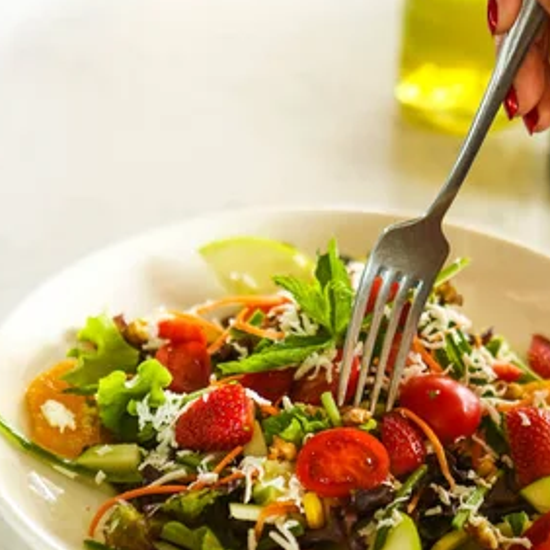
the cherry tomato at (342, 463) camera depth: 0.692 metres
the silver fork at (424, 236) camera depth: 0.748 metres
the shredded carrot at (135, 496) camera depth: 0.704 metres
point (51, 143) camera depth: 0.991 metres
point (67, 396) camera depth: 0.747 metres
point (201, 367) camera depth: 0.762 metres
